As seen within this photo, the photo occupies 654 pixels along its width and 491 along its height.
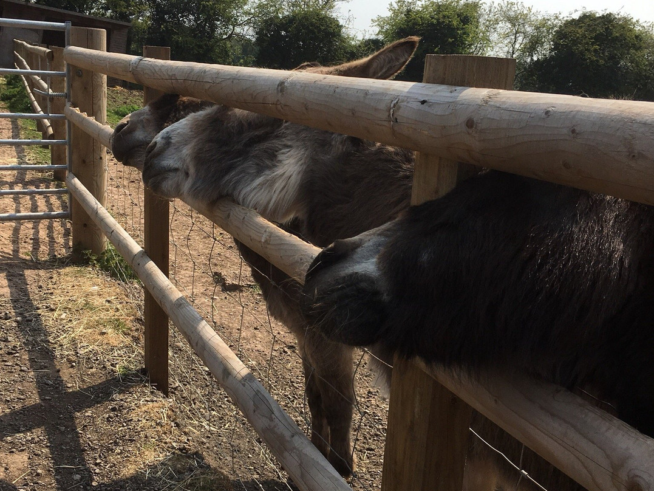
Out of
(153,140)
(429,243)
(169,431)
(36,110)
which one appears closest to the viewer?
(429,243)

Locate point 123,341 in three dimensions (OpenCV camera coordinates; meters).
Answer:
(-1.45, 0.69, 4.11)

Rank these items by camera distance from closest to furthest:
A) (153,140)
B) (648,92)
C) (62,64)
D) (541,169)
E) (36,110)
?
(541,169)
(153,140)
(62,64)
(36,110)
(648,92)

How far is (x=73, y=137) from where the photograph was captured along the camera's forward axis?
202 inches

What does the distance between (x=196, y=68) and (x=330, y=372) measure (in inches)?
62.6

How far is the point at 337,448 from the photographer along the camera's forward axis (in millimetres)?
3201

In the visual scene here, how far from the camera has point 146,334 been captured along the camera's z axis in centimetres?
365

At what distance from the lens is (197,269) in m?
5.61

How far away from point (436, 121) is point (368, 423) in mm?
2867

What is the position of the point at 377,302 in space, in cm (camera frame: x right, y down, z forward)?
(10, 12, 118)

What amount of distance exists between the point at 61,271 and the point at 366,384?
2943 mm

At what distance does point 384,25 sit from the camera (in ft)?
77.3

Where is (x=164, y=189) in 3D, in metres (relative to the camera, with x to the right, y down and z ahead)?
(-0.73, -0.25, 2.60)

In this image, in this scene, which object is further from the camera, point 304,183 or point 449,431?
point 304,183

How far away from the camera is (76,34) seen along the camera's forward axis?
191 inches

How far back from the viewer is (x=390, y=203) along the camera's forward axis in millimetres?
1882

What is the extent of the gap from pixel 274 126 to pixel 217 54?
816 inches

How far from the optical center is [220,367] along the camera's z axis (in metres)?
2.30

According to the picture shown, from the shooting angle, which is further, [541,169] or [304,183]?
[304,183]

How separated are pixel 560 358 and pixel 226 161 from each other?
5.34ft

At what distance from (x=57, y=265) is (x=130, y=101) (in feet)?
33.4

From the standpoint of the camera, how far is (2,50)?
20069 mm

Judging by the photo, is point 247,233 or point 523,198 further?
point 247,233
